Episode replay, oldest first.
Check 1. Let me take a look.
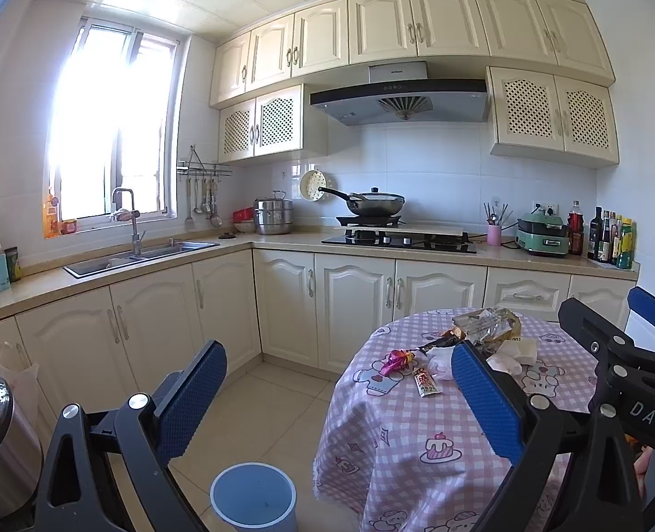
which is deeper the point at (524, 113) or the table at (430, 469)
point at (524, 113)

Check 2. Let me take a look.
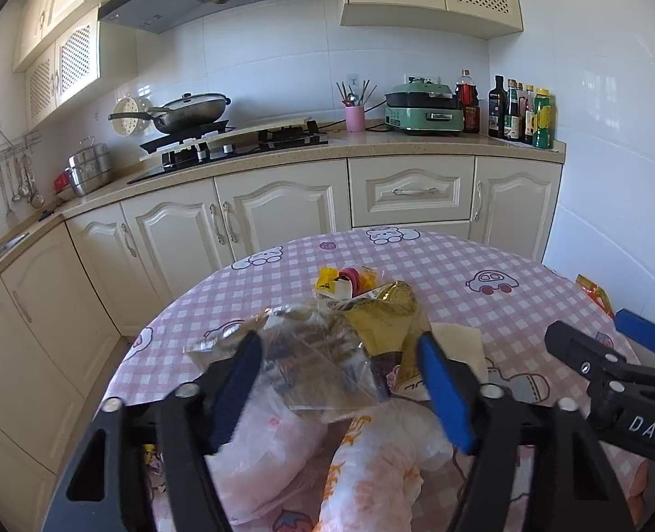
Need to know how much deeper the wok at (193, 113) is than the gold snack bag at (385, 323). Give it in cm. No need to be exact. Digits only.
75

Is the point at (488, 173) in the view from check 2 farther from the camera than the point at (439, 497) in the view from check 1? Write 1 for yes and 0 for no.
1

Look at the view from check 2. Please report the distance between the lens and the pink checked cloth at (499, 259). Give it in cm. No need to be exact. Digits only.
34

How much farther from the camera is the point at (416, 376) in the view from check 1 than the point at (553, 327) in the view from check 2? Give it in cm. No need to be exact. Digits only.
33

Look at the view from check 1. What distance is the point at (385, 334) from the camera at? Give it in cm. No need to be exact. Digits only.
61

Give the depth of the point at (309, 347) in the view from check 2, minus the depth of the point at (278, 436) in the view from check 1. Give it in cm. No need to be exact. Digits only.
-98

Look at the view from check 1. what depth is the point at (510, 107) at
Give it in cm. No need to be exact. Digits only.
103

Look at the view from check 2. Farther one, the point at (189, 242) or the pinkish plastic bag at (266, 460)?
point at (189, 242)

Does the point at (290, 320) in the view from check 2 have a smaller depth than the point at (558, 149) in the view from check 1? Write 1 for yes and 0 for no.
1

